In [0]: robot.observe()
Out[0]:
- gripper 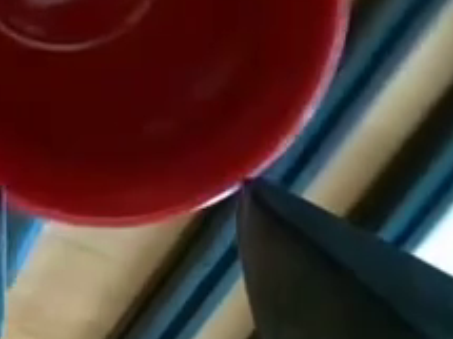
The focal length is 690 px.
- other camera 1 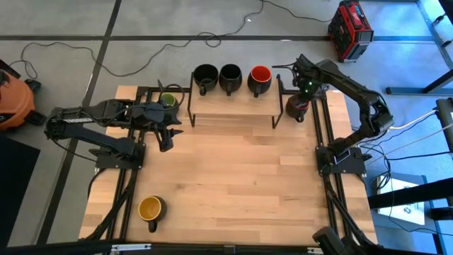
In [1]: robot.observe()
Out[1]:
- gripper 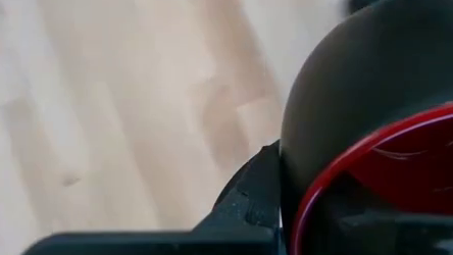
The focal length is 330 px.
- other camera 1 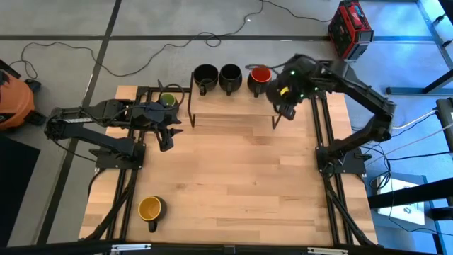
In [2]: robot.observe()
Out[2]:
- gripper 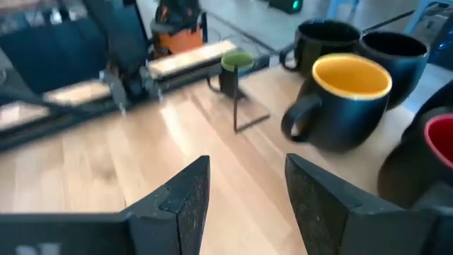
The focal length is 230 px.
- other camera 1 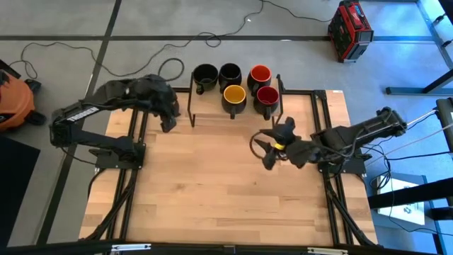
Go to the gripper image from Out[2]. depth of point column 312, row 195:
8 cm
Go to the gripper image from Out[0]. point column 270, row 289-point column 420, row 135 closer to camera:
Point column 270, row 289
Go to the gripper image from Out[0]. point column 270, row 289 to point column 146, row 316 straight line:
19 cm
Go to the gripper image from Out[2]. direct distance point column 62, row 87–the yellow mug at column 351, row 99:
189 cm
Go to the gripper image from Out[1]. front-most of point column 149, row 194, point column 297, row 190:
Point column 297, row 190
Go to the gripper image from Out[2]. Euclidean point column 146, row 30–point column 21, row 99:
183 cm
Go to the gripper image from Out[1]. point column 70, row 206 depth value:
43 cm
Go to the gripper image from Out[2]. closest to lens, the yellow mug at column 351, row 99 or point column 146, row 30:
The yellow mug at column 351, row 99
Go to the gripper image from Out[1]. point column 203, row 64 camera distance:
43 cm
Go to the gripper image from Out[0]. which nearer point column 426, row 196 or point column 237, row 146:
Point column 237, row 146
